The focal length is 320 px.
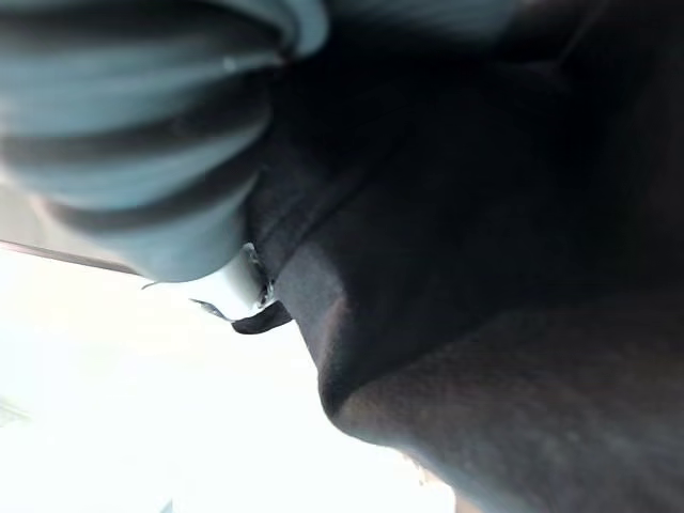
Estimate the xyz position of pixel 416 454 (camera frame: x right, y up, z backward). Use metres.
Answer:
(0.022, -0.049, -0.085)

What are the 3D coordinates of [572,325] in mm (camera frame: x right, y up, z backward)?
(50, -12, -68)

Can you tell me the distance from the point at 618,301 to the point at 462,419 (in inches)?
1.61

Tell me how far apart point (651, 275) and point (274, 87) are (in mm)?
114

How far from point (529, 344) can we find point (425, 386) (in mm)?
26

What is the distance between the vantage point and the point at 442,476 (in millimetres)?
82

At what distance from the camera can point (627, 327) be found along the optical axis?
0.060 m

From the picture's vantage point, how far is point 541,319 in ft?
0.241

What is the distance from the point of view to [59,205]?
0.087 metres

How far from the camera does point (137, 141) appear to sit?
7.3 cm

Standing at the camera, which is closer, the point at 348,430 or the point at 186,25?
the point at 186,25

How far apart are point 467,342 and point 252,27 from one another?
0.090 meters

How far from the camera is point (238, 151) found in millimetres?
88

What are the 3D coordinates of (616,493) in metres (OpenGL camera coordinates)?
(0.048, -0.038, -0.054)

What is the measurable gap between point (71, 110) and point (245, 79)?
38 millimetres

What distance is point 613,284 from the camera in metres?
0.070

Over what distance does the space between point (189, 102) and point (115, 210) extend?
1.48 inches

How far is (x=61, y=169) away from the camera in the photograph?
72 millimetres

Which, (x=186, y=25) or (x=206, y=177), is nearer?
(x=186, y=25)

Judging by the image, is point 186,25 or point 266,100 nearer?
point 186,25

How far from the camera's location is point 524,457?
65 millimetres
